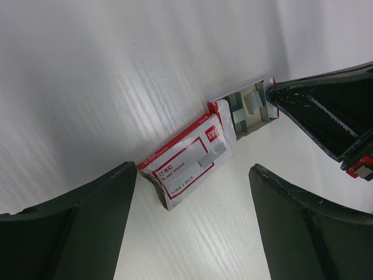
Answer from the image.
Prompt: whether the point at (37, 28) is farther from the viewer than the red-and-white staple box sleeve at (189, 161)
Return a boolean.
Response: false

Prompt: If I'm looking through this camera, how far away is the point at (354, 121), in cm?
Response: 15.9 cm

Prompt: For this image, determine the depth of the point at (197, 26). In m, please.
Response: 0.160 m

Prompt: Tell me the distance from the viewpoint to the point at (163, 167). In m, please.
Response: 0.155 m

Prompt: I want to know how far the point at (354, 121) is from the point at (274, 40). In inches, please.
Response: 3.8 in

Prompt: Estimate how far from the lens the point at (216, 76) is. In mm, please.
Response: 176 mm

